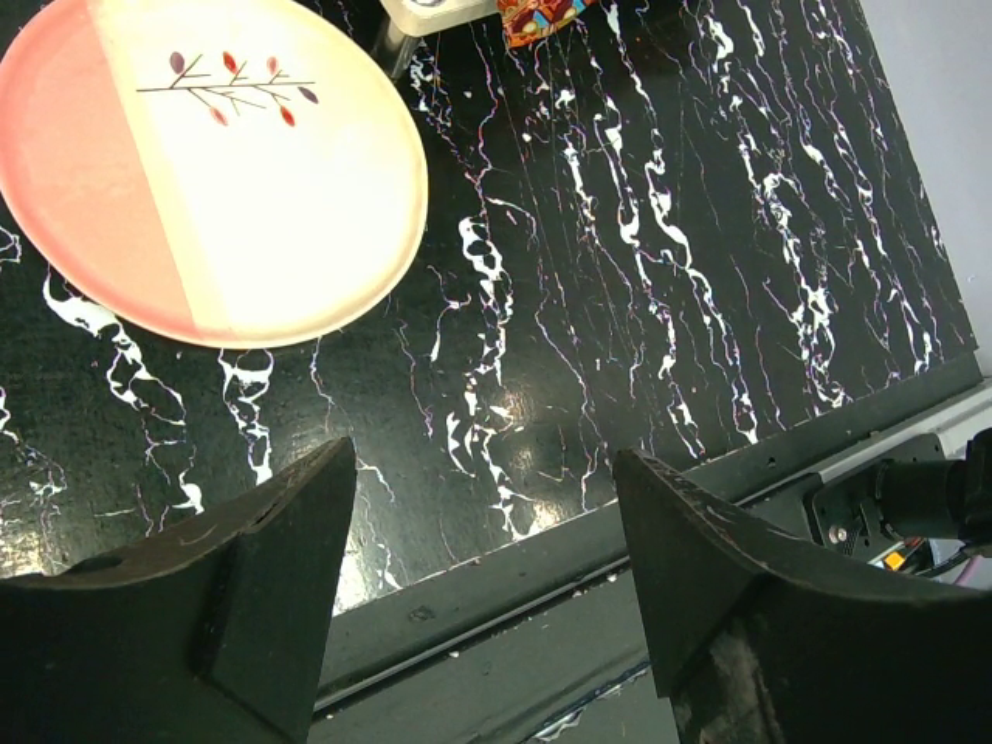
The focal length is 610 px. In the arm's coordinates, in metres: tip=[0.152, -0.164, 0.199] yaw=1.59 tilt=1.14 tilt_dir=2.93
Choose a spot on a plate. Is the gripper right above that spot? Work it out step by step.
Plate: at (234, 171)
Where the gripper would land: (330, 484)
Offset right in the image ~ -0.063 m
Offset up in the image ~ 0.162 m
Image right, in the arm's axes = (cos(yaw), sin(yaw)) = (cos(1.59), sin(1.59)) = (-0.019, 1.000)
Image up, in the arm's axes = (-sin(yaw), cos(yaw)) = (-1.000, -0.019)
Move = offset right * image right + offset up * image up = -0.063 * (-0.019, 1.000) + 0.162 * (-1.000, -0.019) = (-0.161, -0.066) m
Goal = tip + move = (0.152, -0.164) + (-0.161, -0.066) = (-0.009, -0.230) m
Length of the move = sqrt((-0.161)**2 + (-0.066)**2) = 0.174 m
Lined up (within 0.02 m)? 0.174 >= 0.02, so no
